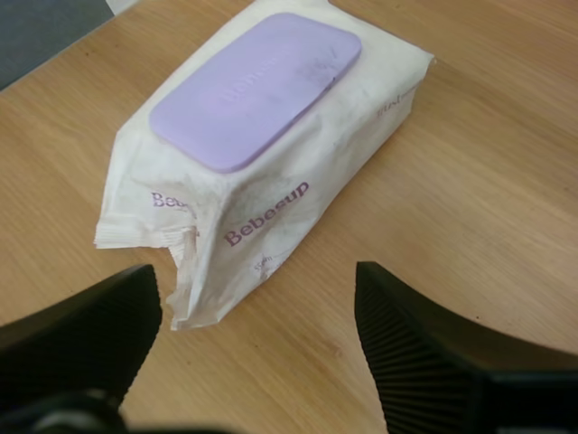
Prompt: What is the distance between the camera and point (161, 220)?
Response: 20.1 cm.

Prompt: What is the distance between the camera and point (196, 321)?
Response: 17.5 cm.

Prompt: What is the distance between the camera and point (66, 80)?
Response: 28.9 cm.

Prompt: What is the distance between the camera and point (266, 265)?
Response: 20.7 cm.

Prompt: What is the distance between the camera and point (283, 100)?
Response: 17.0 cm.

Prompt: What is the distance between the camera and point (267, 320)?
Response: 20.9 cm.

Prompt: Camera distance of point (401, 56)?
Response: 20.1 cm.

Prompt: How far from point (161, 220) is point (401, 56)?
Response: 16.7 cm.

